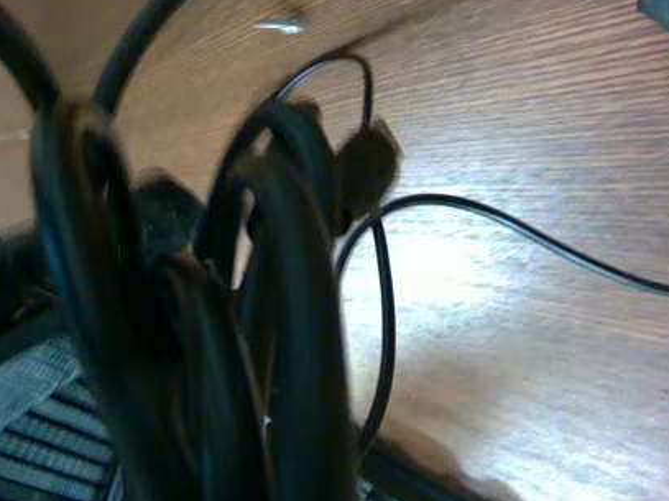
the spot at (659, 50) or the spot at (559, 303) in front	the spot at (659, 50)
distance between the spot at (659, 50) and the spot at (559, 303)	10.0cm
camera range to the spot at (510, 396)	27.3cm
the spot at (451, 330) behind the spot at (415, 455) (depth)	19.5cm
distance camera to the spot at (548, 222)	21.1cm
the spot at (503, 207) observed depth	22.3cm
